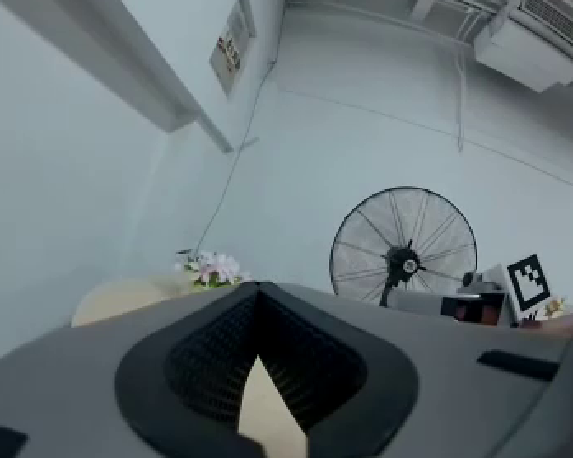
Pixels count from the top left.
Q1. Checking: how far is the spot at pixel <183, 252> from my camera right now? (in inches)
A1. 63.8 inches

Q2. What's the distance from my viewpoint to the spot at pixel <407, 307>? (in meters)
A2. 0.269 meters

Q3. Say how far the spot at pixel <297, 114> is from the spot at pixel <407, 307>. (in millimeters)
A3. 1892 millimeters

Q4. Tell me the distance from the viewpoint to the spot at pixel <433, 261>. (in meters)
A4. 1.281 meters

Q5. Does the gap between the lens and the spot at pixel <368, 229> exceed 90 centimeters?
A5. Yep

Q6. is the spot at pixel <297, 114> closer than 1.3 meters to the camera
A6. Nope

